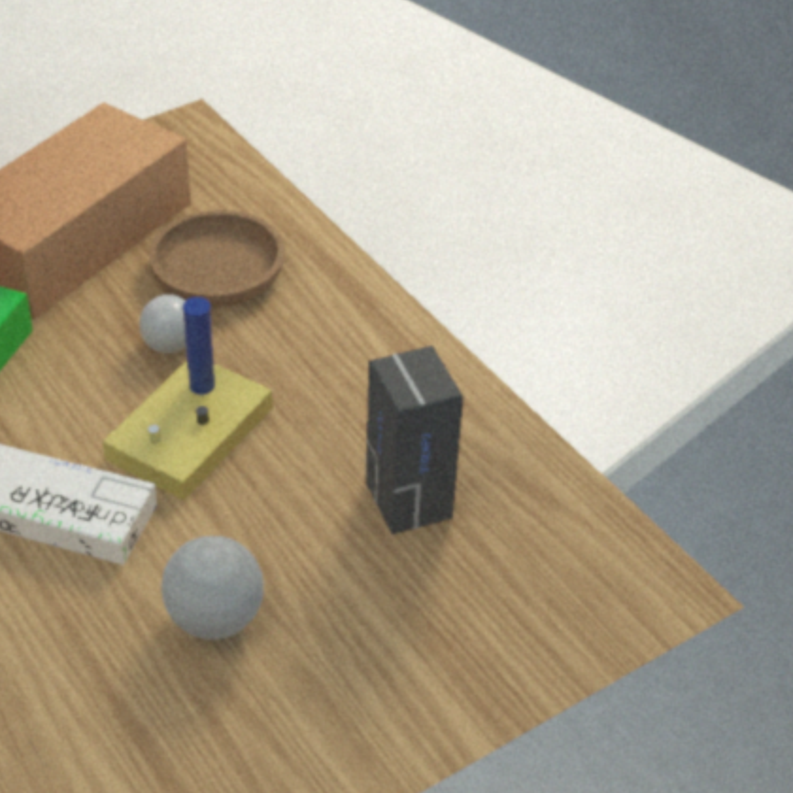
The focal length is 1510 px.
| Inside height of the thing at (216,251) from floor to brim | 1.1 cm |
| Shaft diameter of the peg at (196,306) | 1.3 cm |
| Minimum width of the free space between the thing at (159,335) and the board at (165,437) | 1.0 cm |
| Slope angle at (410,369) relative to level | 0 degrees |
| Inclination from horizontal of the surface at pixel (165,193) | 90 degrees |
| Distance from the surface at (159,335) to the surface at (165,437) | 6.5 cm |
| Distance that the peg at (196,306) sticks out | 5.1 cm |
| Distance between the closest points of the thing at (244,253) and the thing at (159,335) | 1.2 cm |
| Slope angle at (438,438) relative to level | 90 degrees |
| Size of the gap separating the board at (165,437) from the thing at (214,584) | 4.9 cm |
